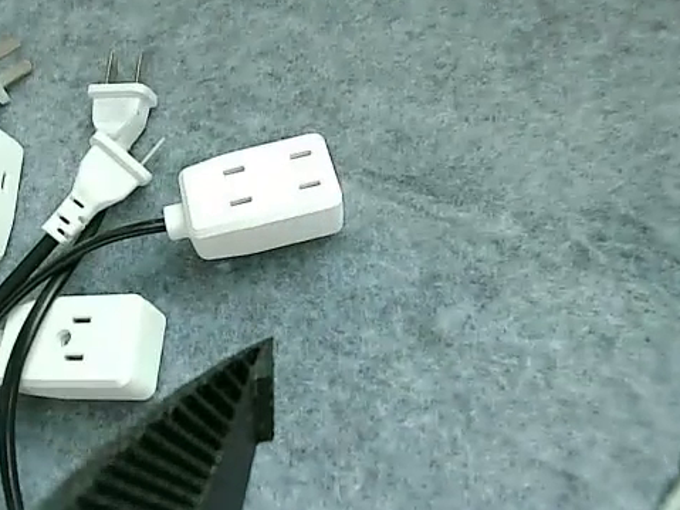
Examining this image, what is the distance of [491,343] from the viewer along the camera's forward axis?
19.1cm

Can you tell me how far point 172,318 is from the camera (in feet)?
0.680

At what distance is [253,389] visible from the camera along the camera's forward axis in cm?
11.7

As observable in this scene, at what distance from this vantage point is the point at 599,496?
17.4cm

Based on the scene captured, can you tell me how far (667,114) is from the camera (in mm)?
211

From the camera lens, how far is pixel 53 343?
18.9 cm

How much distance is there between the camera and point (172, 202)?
0.730ft

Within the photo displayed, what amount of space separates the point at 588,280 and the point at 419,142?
6.9 cm

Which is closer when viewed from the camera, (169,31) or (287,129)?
(287,129)

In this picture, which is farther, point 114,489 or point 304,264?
point 304,264

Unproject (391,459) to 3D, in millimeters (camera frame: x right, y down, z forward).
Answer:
(14, 58, 183)

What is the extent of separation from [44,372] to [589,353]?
0.158 meters

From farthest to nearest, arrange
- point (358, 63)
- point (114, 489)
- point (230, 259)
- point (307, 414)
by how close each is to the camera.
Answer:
1. point (358, 63)
2. point (230, 259)
3. point (307, 414)
4. point (114, 489)

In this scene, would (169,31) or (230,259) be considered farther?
(169,31)

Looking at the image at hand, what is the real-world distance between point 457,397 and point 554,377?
27mm

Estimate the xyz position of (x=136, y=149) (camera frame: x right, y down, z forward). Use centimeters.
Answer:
(-7.5, -3.9, 23.3)

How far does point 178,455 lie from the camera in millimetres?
94

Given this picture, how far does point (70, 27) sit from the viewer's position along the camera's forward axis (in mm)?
258

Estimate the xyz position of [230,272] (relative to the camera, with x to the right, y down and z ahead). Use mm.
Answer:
(-36, 6, 210)

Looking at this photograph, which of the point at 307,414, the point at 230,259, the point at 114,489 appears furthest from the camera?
the point at 230,259

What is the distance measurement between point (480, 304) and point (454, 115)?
0.066 meters

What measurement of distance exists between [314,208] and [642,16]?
0.132m

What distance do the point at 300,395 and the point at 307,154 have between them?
0.074 meters
